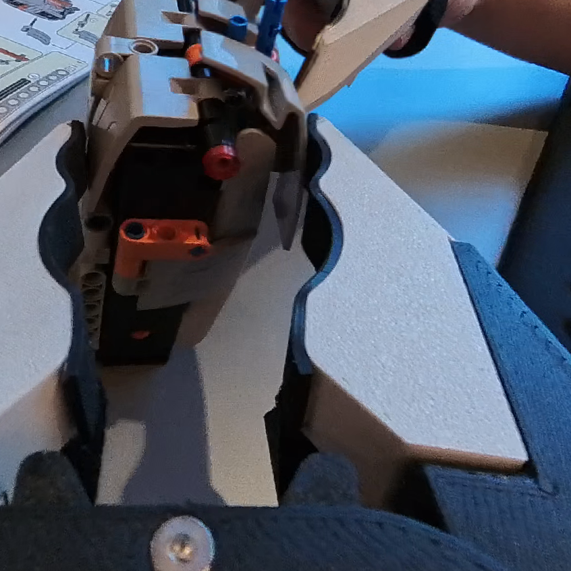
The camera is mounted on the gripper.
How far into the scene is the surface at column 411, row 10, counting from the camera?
Depth: 6.7 in.

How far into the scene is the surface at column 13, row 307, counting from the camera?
Depth: 3.0 in.

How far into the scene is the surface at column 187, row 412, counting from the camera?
Depth: 7.7 in.

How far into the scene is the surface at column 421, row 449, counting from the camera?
Depth: 2.8 in.

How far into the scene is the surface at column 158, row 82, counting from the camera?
Depth: 4.3 in.

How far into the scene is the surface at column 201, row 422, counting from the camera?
Depth: 7.6 in.

